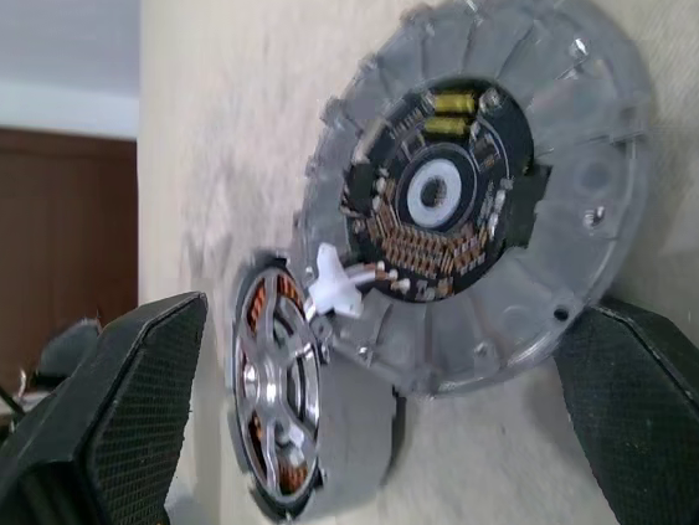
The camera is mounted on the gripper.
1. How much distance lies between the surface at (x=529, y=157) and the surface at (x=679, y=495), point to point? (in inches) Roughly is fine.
The 3D distance between the surface at (x=529, y=157) and the surface at (x=679, y=495) comes to 2 in.
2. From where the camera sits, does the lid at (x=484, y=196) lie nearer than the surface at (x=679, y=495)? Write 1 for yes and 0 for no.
0
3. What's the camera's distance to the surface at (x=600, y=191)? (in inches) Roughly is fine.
The range from the camera to the surface at (x=600, y=191) is 3 in.
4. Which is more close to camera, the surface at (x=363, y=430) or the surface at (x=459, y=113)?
Between the surface at (x=363, y=430) and the surface at (x=459, y=113), the one more in the foreground is the surface at (x=459, y=113).
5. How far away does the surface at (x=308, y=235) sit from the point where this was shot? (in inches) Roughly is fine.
The distance from the camera to the surface at (x=308, y=235) comes out to 5 in.
